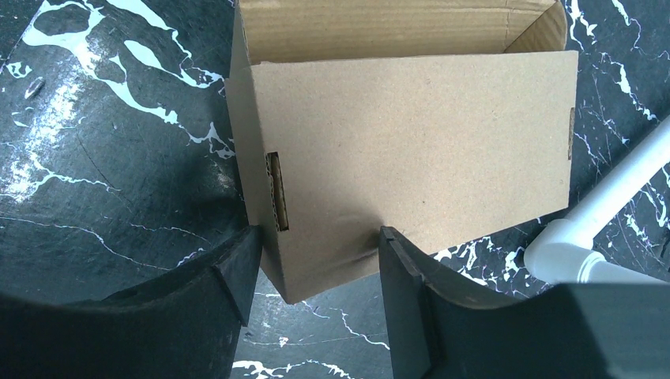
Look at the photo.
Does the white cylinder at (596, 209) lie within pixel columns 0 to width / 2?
No
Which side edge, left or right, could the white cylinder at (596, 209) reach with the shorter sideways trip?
Right
